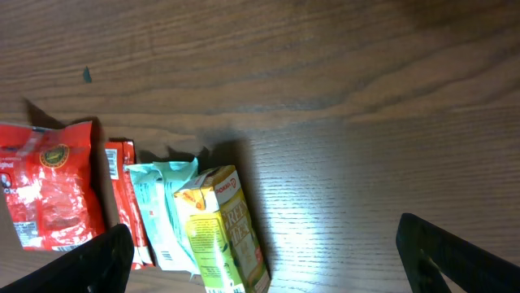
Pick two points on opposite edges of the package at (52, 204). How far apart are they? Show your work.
Physical span ≈ 13.6 cm
Edge pixels: (43, 128), (58, 249)
Span in pixels = √((58 − 43)² + (249 − 128)²) = 122 px
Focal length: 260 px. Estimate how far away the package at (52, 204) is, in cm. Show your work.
Distance from the camera = focal length × physical span / span in pixels = 260 × 13.6 / 122 = 29.0 cm
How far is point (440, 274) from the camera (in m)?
0.081
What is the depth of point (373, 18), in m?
0.197
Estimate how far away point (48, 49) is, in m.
0.282
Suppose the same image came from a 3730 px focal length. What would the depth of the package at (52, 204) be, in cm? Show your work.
Distance from the camera = focal length × physical span / span in pixels = 3730 × 13.6 / 122 = 415.8 cm
